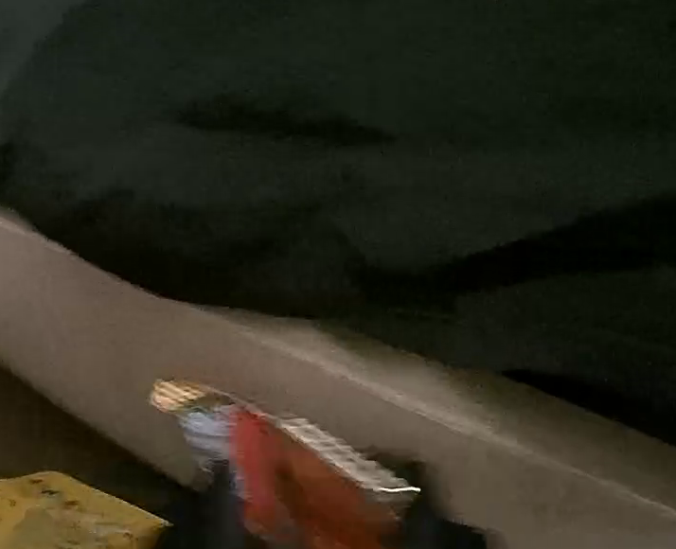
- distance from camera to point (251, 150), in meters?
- Looks like 0.078 meters.
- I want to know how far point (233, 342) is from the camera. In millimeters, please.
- Maybe 128 millimeters.
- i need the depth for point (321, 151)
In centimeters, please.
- It's 7.3 centimeters away.
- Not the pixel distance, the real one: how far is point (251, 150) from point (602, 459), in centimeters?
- roughly 8.4 centimeters
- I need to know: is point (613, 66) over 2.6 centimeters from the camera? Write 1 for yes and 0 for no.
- 1
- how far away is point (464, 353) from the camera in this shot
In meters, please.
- Depth: 0.088 meters.
